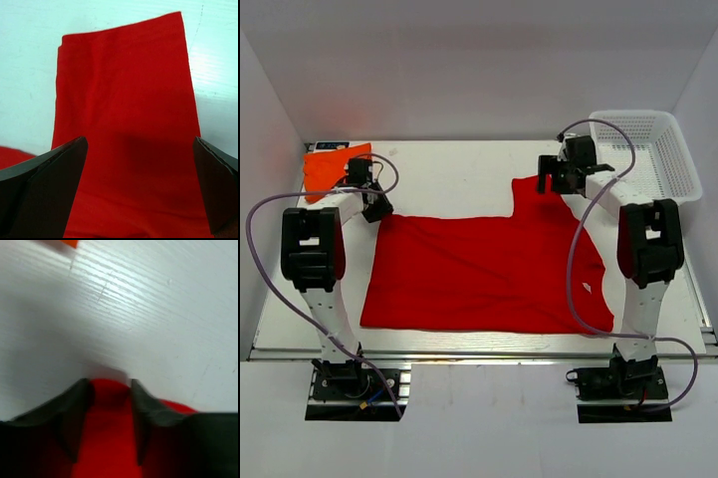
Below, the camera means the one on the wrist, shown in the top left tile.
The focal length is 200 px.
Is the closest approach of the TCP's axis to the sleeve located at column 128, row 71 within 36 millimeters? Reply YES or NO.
YES
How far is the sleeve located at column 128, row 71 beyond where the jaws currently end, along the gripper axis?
8 centimeters from the fingertips.
